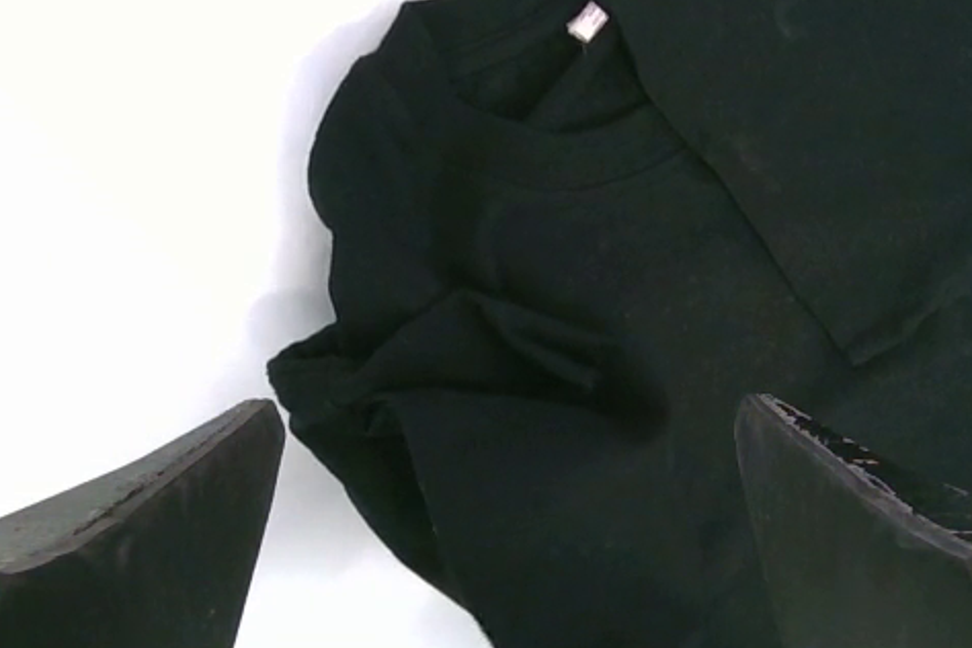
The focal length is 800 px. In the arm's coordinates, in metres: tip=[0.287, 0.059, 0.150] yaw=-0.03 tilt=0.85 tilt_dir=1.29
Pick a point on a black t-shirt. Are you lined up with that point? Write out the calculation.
Black t-shirt: pixel (841, 175)
Where the gripper would land if it went straight down: (417, 350)
Offset right in the image ≈ 0.171 m
Offset up in the image ≈ 0.062 m
Image right, in the arm's axes = (cos(yaw), sin(yaw)) = (cos(-0.03), sin(-0.03)) = (1.000, -0.030)
Image up, in the arm's axes = (-sin(yaw), cos(yaw)) = (0.030, 1.000)
Move = offset right * image right + offset up * image up = 0.171 * (1.000, -0.030) + 0.062 * (0.030, 1.000) = (0.173, 0.057) m
Goal = tip + move = (0.287, 0.059) + (0.173, 0.057) = (0.460, 0.116) m
Distance to move = sqrt(0.173^2 + 0.057^2) = 0.182 m
Lined up (within 0.02 m)? 0.182 >= 0.02, so no
